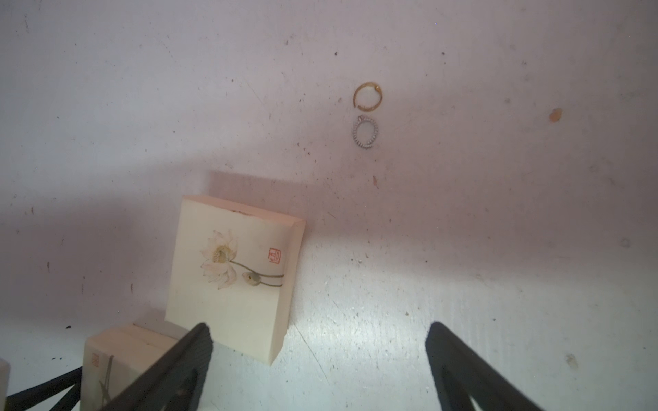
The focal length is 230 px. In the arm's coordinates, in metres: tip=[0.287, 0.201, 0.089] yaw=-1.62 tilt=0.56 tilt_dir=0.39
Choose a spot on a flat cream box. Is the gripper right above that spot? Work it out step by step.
Flat cream box: pixel (232, 270)
Where the gripper would land: (348, 281)
Error right in the picture ~ -0.077 m
Error up in the picture ~ 0.010 m
Picture right, in the arm's axes = (cos(yaw), sin(yaw)) = (cos(-1.62), sin(-1.62)) = (-0.049, -0.999)
Picture up, in the arm's axes = (-sin(yaw), cos(yaw)) = (0.999, -0.049)
Move = error right * picture right + error up * picture up = -0.077 * (-0.049, -0.999) + 0.010 * (0.999, -0.049) = (0.014, 0.076) m
Target = tip + move = (0.287, 0.201) + (0.014, 0.076) = (0.301, 0.277) m
Distance to move = sqrt(0.014**2 + 0.076**2) = 0.077 m
Lined up (within 0.02 m)? 0.077 >= 0.02, so no
